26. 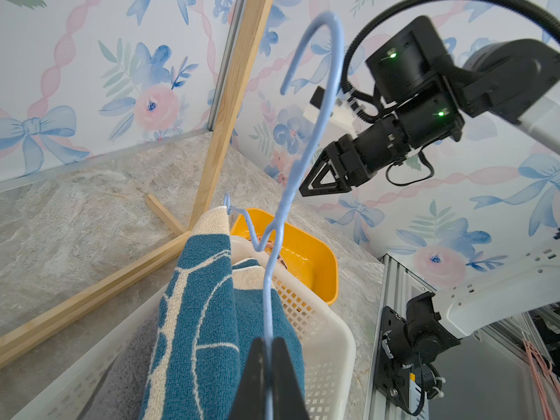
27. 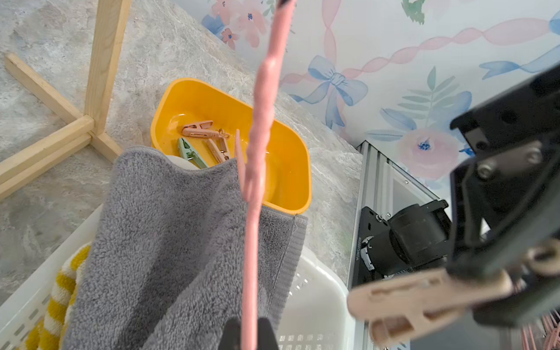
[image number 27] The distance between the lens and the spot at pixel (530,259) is 11.9cm.
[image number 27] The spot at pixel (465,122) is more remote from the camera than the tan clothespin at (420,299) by 5.4cm.
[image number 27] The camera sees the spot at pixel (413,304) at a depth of 12.0cm.
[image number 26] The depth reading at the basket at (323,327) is 38.5cm.
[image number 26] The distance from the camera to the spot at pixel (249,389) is 6.7cm.
